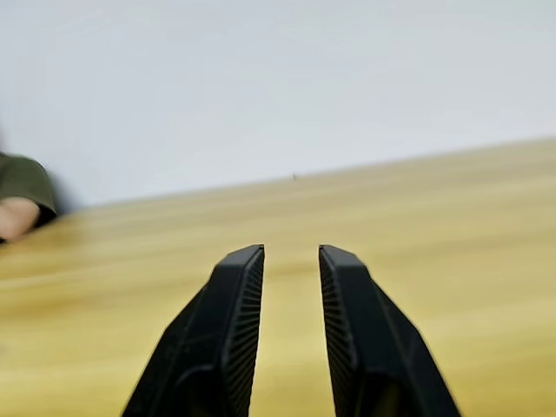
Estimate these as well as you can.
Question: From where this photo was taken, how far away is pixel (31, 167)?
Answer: 0.689 m

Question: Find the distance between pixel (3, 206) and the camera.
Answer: 0.576 m

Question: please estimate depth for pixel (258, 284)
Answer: 0.083 m

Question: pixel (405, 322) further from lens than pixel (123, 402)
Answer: no

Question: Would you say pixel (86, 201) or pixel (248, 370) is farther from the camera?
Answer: pixel (86, 201)

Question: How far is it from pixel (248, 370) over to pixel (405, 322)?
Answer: 0.041 m

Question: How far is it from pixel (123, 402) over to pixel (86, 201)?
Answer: 0.757 m

